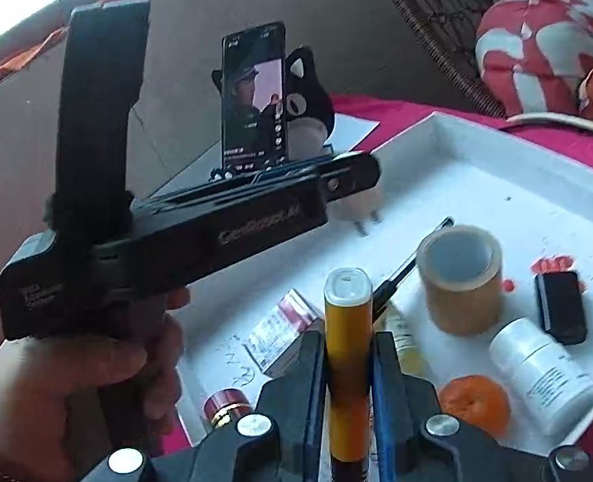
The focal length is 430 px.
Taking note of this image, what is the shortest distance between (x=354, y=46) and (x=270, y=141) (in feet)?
1.237

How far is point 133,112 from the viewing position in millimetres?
481

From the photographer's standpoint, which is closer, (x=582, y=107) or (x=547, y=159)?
(x=547, y=159)

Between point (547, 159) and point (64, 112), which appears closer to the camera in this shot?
point (64, 112)

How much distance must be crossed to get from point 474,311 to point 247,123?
0.927ft

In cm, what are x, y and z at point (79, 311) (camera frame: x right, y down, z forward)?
(-7.0, 2.2, 12.2)

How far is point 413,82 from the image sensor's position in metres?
0.776

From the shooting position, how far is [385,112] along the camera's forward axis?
0.481m

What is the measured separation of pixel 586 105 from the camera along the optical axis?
1.138ft

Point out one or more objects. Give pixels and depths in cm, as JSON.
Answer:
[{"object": "white pill bottle", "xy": [545, 377], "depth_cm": 17.0}, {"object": "white cap", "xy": [349, 286], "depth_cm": 10.6}, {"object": "tape roll", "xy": [460, 280], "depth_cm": 23.2}, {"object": "black lighter-like box", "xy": [560, 308], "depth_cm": 20.8}, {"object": "red-white box", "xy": [283, 332], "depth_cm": 24.7}]

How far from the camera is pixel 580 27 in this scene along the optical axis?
359mm

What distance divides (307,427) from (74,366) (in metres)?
0.090

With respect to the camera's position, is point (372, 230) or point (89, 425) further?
point (372, 230)

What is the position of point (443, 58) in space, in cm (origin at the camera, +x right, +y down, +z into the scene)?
(16.2, -20.7, 42.9)

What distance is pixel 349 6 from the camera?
0.631 m

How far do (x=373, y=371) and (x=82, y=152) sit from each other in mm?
108

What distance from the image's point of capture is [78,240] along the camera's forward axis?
12.4 cm

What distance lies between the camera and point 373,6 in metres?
0.660
